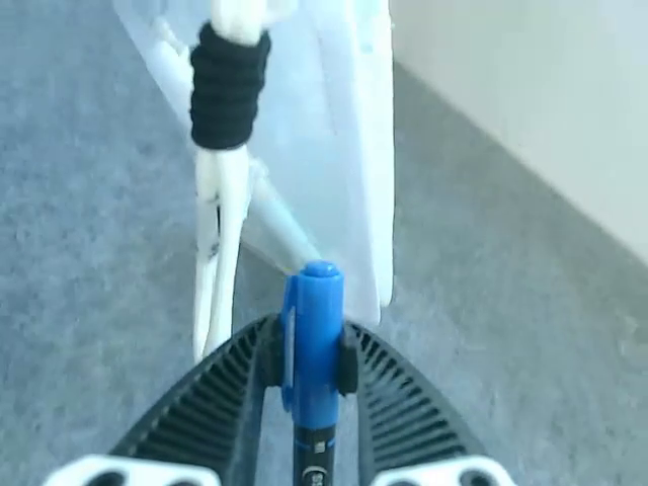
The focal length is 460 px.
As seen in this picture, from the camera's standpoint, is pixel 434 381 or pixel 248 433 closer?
pixel 248 433

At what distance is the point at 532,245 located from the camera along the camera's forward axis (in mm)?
392

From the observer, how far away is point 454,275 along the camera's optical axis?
13.38 inches

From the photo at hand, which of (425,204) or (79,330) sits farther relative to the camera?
(425,204)

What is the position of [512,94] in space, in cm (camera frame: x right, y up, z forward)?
(18.9, 15.8, 48.7)

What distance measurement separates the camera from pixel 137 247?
0.285 metres

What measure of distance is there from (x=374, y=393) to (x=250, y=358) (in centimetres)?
3.0

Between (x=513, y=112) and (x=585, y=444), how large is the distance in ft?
1.129

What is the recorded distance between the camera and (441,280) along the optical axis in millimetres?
333

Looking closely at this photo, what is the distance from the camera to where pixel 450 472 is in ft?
0.242

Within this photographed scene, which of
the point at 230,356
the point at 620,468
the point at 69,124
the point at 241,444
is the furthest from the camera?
the point at 69,124

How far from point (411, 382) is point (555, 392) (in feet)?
0.769

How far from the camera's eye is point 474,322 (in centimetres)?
31.3

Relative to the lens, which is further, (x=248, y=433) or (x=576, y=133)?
(x=576, y=133)

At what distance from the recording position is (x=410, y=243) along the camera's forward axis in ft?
1.159

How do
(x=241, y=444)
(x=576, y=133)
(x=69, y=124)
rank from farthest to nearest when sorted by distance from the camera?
(x=576, y=133) > (x=69, y=124) > (x=241, y=444)

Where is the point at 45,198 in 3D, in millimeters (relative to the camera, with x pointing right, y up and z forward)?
(-186, 29, 293)

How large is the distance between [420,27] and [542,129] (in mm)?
204

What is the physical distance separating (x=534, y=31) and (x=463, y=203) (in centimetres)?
19.6

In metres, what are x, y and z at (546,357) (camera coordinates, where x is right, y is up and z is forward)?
(0.141, -0.077, 0.308)

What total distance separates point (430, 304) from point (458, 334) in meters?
0.027

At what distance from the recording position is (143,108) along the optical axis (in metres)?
0.385

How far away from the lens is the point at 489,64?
0.500 meters
